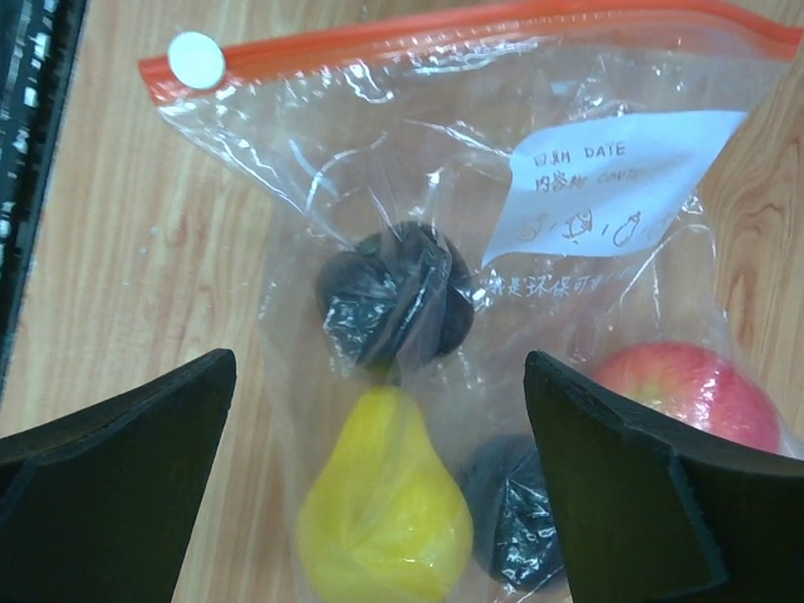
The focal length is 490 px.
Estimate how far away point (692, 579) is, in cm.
6.9
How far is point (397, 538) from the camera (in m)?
0.173
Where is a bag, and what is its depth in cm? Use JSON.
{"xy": [498, 222], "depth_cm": 16.5}
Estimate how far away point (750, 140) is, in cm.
27.6
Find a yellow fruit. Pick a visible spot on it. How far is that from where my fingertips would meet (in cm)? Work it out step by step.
Where the fingertips would meet: at (377, 362), depth ≈ 14.9 cm
Yellow fruit: at (383, 528), depth ≈ 17.3 cm
Ahead = object depth - fingertip depth = 17.3 - 14.9 = 2.4 cm
Right of the fingertips ≈ 0.1 cm
Down from the fingertips ≈ 6.2 cm
Straight-line distance = √(ahead² + right² + down²) = √(2.4² + 0.1² + 6.2²) = 6.6 cm
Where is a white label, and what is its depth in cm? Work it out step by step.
Pixel: (601, 187)
Opposite edges: (609, 118), (619, 255)
Apparent size = √((619 - 609)² + (255 - 118)²) = 137 px
Actual size ≈ 4.9 cm
Depth = focal length · actual size / apparent size = 490 · 4.9 / 137 = 17.5 cm
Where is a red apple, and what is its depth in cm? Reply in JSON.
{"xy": [691, 383], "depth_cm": 19.9}
